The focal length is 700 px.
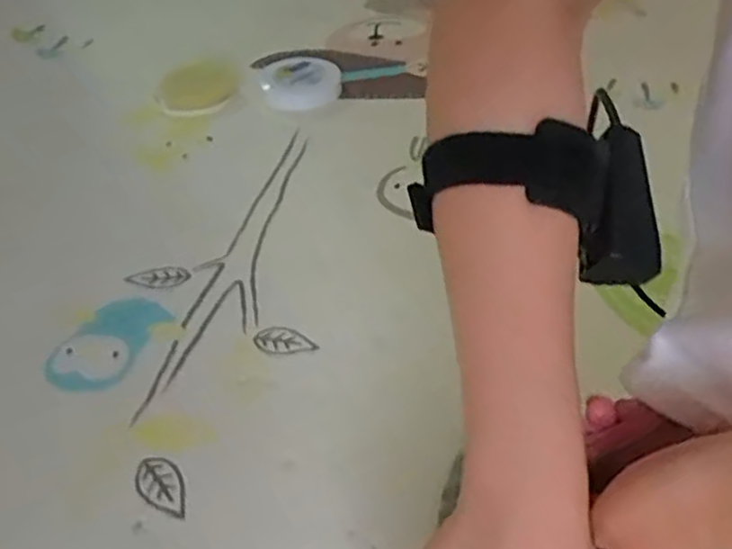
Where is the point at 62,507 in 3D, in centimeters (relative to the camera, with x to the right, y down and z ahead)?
(-19.7, 15.1, 45.4)

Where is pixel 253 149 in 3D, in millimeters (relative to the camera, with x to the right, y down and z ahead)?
(-125, -138, 773)

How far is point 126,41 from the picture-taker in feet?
3.371

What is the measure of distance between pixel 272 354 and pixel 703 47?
654 mm

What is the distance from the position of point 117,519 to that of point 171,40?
79.0 centimetres

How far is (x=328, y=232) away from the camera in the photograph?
649 millimetres

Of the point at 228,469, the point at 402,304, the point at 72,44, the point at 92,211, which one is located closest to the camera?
the point at 228,469

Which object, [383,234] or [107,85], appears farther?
[107,85]

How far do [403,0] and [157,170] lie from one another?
48.7 centimetres

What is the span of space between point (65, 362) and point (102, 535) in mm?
158

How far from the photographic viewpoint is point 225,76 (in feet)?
2.816

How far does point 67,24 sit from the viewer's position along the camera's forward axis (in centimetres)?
98.6

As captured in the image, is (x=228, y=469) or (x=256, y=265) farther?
(x=256, y=265)

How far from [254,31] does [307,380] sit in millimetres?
712

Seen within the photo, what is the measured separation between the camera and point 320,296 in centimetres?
58.5

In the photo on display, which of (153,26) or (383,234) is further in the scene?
(153,26)

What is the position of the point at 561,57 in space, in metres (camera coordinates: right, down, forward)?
(0.081, -0.090, 0.290)

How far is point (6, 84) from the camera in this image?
896 millimetres

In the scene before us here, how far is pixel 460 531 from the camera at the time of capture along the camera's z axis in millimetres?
283

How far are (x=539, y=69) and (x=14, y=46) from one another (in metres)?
0.856

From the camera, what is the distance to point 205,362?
536 mm

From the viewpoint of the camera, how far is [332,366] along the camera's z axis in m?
0.528

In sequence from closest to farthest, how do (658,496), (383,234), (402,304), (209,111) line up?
(658,496) < (402,304) < (383,234) < (209,111)
